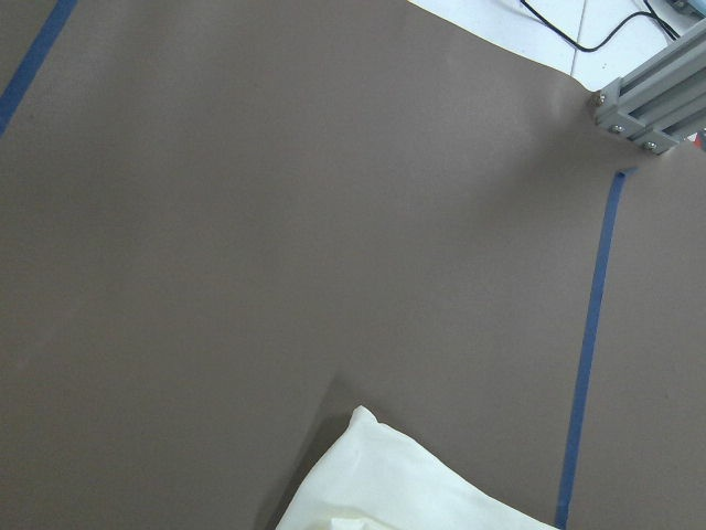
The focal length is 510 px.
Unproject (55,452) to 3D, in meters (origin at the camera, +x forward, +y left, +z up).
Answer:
(0.260, 0.152, -0.094)

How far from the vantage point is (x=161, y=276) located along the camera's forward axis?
292mm

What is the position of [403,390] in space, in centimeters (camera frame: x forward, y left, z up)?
(31.9, -3.1, -7.6)

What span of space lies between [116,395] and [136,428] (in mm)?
21

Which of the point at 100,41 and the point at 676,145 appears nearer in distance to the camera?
the point at 100,41

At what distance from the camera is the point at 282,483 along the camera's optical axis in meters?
0.29

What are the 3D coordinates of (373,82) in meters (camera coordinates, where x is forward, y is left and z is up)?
(0.357, -0.014, 0.129)

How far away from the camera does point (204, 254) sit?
0.30 metres

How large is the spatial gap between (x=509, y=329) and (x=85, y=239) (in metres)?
0.27

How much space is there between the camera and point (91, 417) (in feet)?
0.88

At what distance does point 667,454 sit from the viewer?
1.197 ft

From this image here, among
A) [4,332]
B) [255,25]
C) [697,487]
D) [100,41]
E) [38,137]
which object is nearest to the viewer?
[4,332]

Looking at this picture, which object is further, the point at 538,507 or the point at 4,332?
the point at 538,507

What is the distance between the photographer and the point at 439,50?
379 mm

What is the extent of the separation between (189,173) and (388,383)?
0.578 ft

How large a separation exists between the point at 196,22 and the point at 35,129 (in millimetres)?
119

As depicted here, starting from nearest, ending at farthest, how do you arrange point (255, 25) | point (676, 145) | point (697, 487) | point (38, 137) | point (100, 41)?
point (38, 137), point (100, 41), point (255, 25), point (697, 487), point (676, 145)

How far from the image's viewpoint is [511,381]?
1.120 feet

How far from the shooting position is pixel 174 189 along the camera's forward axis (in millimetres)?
304

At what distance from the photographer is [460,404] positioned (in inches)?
12.91

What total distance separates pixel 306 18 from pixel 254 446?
28.0 centimetres

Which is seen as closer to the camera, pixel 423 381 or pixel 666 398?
pixel 423 381

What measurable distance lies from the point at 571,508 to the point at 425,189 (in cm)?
23.2
